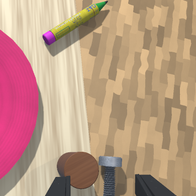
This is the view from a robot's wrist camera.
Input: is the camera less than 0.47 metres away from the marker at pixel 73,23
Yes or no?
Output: yes
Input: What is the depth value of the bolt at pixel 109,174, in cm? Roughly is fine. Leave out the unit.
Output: 31
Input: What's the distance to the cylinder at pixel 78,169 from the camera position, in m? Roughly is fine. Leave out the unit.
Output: 0.24
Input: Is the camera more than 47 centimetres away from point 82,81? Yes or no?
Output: no
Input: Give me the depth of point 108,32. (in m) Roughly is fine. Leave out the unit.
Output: 0.38
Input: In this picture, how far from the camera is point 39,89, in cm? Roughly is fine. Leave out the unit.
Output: 33
